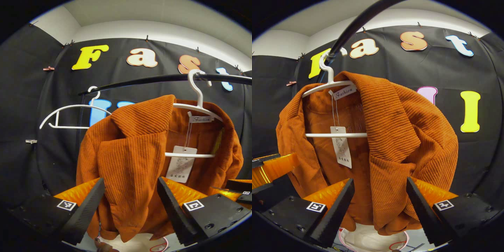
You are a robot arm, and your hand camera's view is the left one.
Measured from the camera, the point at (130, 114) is 17 centimeters away.
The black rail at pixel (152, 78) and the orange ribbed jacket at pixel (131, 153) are 21 centimeters apart.
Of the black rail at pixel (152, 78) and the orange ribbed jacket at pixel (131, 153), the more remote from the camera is the black rail.
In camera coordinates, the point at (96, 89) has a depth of 42 centimeters.
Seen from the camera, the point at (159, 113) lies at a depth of 16 centimeters.
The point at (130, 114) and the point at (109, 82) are 70 centimeters apart.
